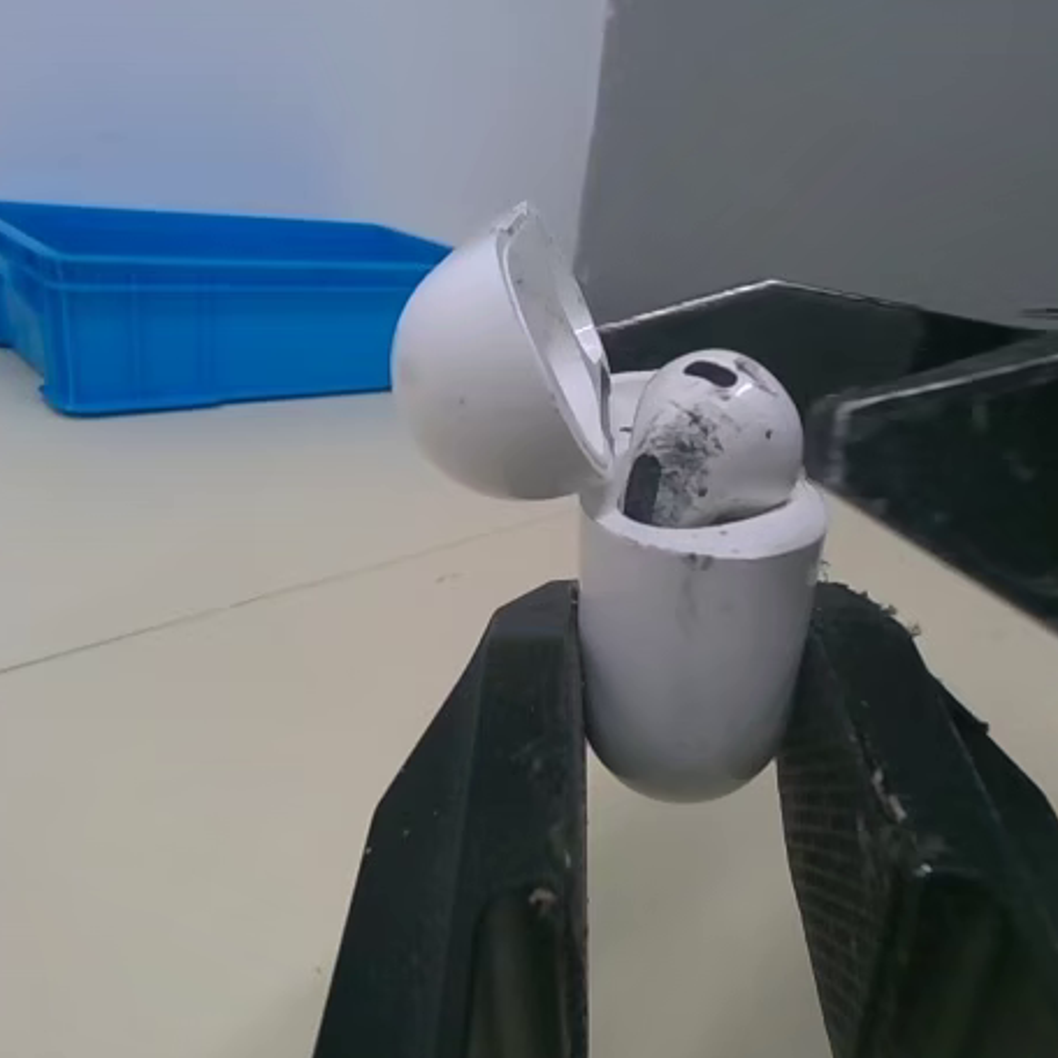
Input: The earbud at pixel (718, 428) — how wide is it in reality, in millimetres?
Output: Approximately 13 millimetres.
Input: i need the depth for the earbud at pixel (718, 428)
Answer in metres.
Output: Approximately 0.07 metres.
